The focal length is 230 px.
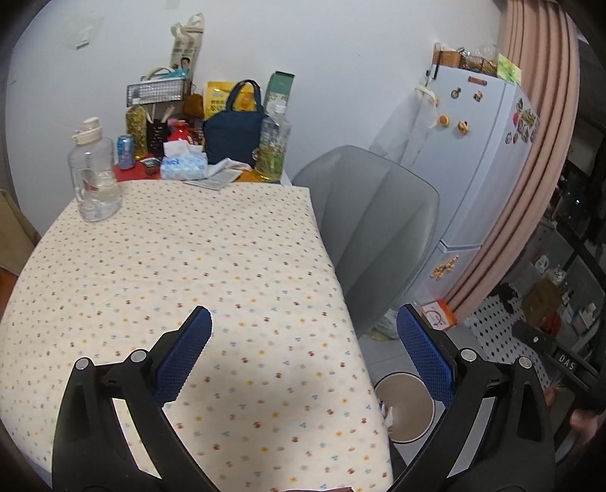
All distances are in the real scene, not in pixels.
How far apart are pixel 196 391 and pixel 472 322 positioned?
1.89m

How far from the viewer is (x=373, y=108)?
998 mm

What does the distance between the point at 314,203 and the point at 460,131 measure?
2.558 ft

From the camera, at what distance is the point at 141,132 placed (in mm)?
611

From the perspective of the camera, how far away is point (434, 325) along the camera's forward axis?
3.791ft

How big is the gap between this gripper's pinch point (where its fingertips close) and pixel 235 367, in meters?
0.19

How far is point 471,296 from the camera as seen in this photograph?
1156 millimetres

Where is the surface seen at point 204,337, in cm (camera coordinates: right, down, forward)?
(-4.7, 4.6, 9.9)

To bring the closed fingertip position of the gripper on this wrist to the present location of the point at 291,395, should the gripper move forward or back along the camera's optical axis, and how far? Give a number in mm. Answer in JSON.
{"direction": "forward", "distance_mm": 106}

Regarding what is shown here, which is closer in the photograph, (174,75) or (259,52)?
(174,75)

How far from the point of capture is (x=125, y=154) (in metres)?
0.55

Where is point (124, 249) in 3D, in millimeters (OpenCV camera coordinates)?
(-333, 14, 340)

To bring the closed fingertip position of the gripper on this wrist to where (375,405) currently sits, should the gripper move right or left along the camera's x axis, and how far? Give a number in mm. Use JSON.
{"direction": "right", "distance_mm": 96}

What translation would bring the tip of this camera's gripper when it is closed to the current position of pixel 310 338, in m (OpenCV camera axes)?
(0.010, 0.101, 0.179)

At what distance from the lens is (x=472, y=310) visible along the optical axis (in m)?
1.17

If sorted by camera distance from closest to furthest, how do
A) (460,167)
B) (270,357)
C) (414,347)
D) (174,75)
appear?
(414,347)
(270,357)
(174,75)
(460,167)

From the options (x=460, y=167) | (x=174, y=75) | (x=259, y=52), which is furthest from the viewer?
(x=460, y=167)

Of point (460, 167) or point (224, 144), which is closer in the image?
point (224, 144)

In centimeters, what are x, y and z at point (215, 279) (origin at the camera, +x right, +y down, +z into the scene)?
(-14.0, 6.0, 35.1)

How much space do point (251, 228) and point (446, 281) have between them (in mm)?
1232

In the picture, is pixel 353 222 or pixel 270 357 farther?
pixel 353 222

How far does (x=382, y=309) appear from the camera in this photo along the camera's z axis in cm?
58.1

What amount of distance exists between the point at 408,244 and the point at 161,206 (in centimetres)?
60.9

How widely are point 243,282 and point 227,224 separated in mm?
164

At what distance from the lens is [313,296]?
37.2cm

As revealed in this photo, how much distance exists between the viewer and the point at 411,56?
2.664ft

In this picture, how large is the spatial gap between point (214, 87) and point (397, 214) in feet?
2.48
